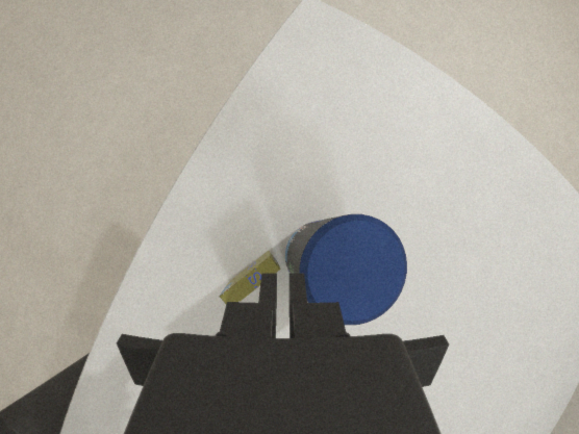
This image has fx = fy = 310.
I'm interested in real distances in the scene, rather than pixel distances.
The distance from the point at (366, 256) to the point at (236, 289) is 98 mm.
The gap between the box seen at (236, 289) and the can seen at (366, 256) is 8 mm.
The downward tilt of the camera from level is 84°.
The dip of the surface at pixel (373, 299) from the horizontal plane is 0°.
